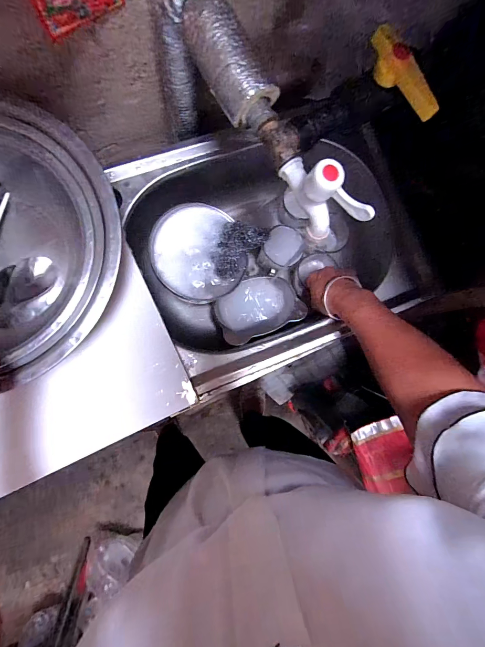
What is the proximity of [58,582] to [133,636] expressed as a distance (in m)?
1.324

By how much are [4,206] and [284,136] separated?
0.349 meters

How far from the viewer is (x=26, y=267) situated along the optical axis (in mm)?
382

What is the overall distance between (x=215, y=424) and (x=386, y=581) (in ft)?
3.229

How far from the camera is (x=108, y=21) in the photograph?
0.354 meters

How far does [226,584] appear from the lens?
0.196 metres

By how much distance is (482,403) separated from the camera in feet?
0.896

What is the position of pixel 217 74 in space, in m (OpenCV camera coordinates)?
(-0.023, -0.232, 0.305)

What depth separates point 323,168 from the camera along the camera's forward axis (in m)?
0.274

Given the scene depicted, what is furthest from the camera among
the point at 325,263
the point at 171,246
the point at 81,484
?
the point at 81,484

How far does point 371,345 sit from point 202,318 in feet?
1.026

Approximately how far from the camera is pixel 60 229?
0.404 meters

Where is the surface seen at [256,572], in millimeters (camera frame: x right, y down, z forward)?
(8, 152, 199)

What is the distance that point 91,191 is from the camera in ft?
1.167

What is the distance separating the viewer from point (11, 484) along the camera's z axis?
400mm

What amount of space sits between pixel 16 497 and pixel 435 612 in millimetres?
1389

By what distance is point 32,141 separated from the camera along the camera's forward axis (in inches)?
14.11

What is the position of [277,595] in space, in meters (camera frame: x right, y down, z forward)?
(0.020, 0.154, 0.185)

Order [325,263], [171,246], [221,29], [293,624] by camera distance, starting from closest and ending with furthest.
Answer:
[293,624]
[221,29]
[171,246]
[325,263]

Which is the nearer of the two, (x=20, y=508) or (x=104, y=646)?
(x=104, y=646)

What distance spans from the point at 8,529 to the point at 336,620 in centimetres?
139.2

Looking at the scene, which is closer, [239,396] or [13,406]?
[13,406]
